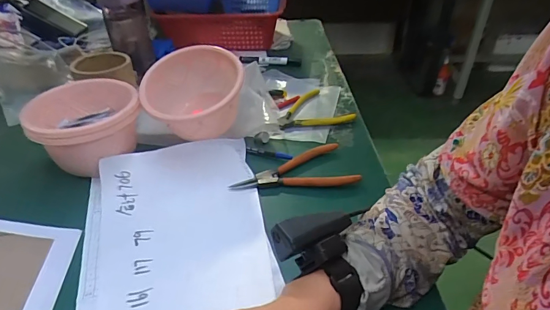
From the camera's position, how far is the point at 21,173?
0.581 m

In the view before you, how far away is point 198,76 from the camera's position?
64.1cm

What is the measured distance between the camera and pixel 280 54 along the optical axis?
36.49 inches

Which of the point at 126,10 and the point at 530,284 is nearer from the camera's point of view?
the point at 530,284

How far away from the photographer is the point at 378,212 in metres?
0.391

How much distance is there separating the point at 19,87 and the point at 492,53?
8.664 feet

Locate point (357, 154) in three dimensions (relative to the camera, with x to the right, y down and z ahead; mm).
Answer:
(127, 0, 592)

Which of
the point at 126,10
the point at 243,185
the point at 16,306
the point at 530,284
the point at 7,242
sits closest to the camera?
the point at 530,284

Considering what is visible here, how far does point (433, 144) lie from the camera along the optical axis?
2221 millimetres

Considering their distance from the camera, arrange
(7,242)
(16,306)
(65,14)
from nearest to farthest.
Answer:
(16,306) < (7,242) < (65,14)

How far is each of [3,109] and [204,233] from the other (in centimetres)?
55.1

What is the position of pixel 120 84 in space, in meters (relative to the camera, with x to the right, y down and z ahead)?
(-0.238, -0.108, 0.592)

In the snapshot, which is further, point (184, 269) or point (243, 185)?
point (243, 185)

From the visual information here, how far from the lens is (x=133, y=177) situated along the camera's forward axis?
543 millimetres

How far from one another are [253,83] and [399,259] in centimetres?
46.7

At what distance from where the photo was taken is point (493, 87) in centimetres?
254.0

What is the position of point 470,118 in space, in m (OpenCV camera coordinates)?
(0.179, -0.033, 0.353)

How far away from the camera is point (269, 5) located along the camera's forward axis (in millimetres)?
884

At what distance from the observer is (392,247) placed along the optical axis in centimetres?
36.3

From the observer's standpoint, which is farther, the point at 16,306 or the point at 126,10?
the point at 126,10

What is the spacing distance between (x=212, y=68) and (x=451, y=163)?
15.82 inches

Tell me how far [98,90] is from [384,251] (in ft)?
1.575

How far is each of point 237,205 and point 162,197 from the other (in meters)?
0.104
